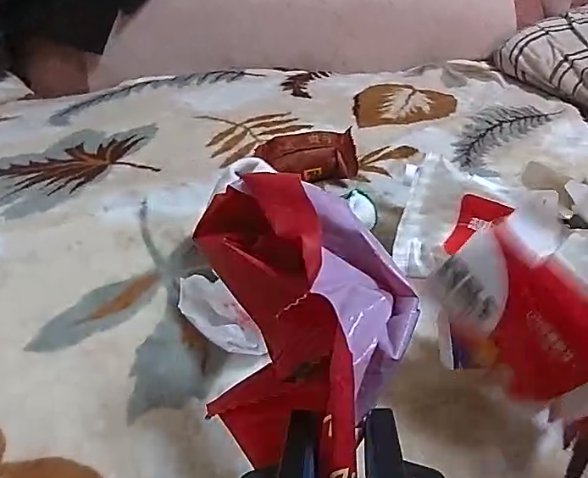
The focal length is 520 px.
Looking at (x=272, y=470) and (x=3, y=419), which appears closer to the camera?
(x=272, y=470)

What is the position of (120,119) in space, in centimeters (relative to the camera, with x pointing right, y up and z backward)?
(-15.6, 10.8, -44.4)

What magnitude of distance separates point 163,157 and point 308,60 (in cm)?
32.1

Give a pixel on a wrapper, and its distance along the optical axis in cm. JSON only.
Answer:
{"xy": [310, 303], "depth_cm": 10.3}

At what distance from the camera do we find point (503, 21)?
2.347 feet

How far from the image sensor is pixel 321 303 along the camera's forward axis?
0.102 metres

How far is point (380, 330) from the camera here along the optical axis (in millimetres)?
109

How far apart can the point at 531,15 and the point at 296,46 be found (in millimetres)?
413

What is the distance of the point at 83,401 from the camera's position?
0.194 m

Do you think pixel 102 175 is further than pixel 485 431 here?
Yes

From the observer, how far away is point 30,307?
0.773 feet

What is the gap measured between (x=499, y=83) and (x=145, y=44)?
0.458 metres

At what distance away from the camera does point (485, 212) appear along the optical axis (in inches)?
10.75

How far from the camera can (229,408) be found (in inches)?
4.60

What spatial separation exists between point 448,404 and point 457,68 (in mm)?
589

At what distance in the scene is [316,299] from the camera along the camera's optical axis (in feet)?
0.336

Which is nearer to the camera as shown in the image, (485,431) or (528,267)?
(528,267)

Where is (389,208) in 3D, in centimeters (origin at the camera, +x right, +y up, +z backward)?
(6.3, 2.1, -34.6)
